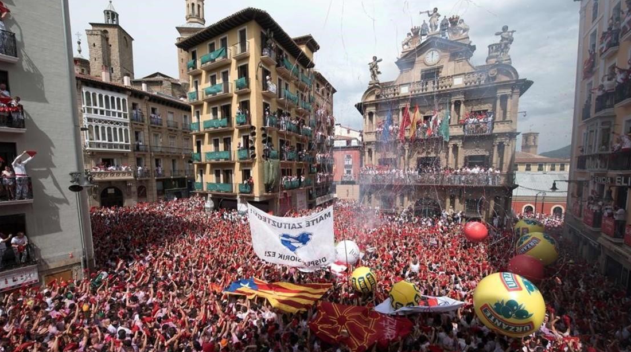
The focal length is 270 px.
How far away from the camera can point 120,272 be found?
451 inches

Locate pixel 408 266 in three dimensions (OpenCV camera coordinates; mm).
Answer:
(4005, 3936, 11961)

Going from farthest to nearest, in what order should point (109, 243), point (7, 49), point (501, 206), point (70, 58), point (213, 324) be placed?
point (501, 206)
point (109, 243)
point (70, 58)
point (7, 49)
point (213, 324)

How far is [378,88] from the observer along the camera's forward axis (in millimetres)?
26127

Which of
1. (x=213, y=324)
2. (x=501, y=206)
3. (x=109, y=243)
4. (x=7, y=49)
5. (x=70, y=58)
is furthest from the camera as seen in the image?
(x=501, y=206)

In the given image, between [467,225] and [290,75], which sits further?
[290,75]

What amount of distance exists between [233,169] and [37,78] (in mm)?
14089

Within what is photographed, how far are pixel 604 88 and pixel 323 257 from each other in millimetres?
17322

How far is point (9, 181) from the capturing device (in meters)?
9.44

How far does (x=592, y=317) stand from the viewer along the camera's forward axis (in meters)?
8.88

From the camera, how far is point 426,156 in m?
24.9

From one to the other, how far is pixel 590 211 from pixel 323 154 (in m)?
23.6

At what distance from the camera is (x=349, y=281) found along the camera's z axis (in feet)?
35.1

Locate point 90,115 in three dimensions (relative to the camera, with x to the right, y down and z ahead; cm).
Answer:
(-2061, -558, 2390)

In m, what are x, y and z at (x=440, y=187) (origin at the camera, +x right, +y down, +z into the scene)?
(10.78, 0.98, 23.84)

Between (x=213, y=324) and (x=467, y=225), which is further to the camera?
(x=467, y=225)

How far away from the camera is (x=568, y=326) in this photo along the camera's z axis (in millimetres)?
8080

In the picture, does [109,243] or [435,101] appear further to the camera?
[435,101]

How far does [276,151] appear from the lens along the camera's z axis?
2297 centimetres

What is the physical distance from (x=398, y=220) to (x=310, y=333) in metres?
15.7

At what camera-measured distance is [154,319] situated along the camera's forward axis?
783cm

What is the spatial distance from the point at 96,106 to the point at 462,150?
33.2m

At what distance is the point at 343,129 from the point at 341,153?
11.8 m
